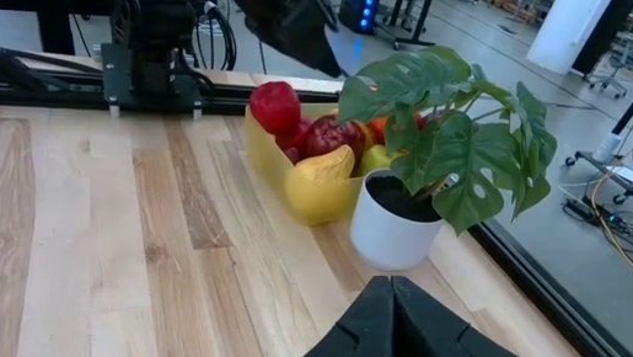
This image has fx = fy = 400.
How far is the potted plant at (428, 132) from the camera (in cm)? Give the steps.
True span ≈ 16.4 cm
Opposite edges: (392, 56), (473, 225)
Span in pixels = sqrt((473 - 392)^2 + (225 - 56)^2) = 187 px
Depth = focal length * true span / span in pixels = 400 * 16.4 / 187 = 35.1 cm
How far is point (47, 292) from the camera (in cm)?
32.1
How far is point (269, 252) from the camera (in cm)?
42.3
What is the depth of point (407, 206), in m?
0.413
